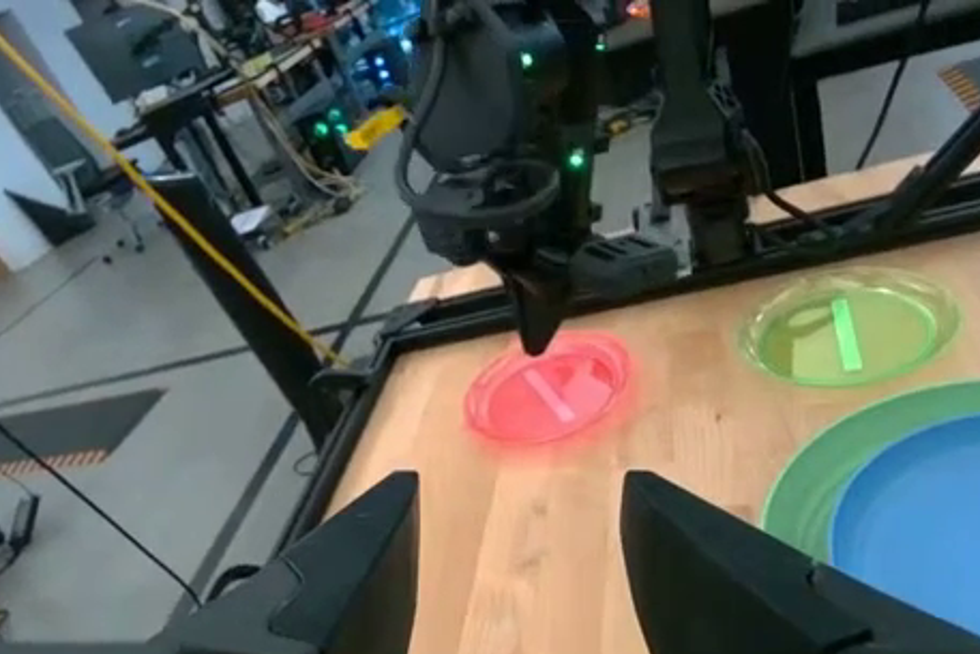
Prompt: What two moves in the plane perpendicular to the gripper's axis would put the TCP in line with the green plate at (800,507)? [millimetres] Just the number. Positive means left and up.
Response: (-187, -144)

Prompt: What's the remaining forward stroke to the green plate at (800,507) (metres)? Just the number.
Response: 0.259

